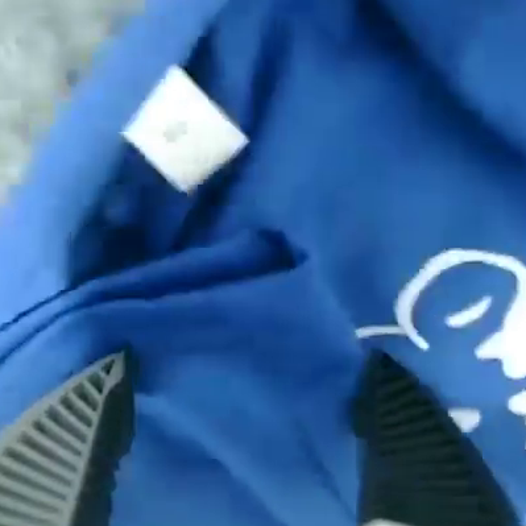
If this photo were rotated 180 degrees, would the small white tag near 182,133 end up left of centre? Answer: No.
To slide the small white tag near 182,133 toward the centre of the photo, which side of it should you push on, left or right? Answer: Left.
